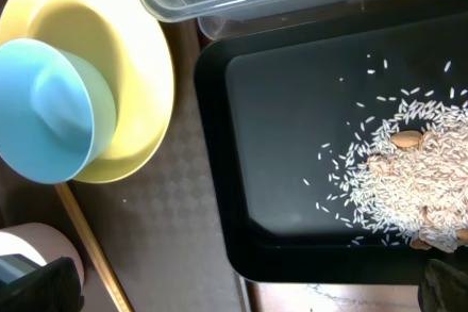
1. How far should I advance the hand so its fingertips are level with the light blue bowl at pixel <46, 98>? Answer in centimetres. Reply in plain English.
25.4 cm along the approach axis.
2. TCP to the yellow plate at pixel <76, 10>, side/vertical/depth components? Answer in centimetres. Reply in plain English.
You'd move 14.9 cm left, 6.8 cm up and 25.4 cm forward.
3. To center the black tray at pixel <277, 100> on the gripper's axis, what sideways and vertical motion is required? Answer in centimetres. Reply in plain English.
Adjust 2.4 cm right and 0.2 cm up.
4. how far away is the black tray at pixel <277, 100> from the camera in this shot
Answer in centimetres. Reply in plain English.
Close to 27.3 cm.
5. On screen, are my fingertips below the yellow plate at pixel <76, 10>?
Yes.
